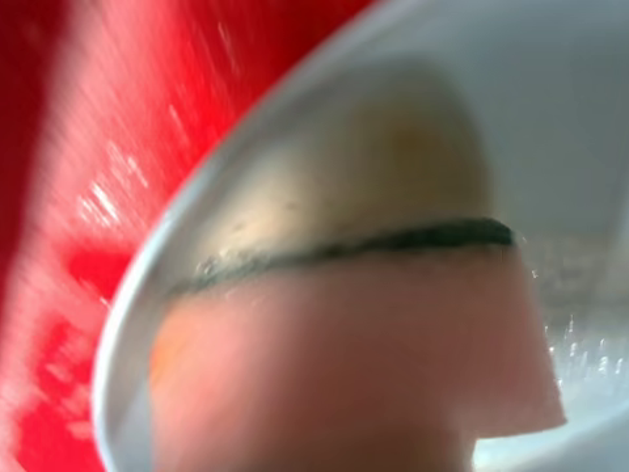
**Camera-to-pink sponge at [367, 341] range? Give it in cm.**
7.8

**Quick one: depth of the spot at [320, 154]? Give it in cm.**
6.9

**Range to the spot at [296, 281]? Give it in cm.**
7.9

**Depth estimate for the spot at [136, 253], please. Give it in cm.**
7.8

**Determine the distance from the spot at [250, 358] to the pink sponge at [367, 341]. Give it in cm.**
2.2

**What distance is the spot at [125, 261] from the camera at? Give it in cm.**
7.9

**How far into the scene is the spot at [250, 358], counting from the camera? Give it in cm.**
7.9

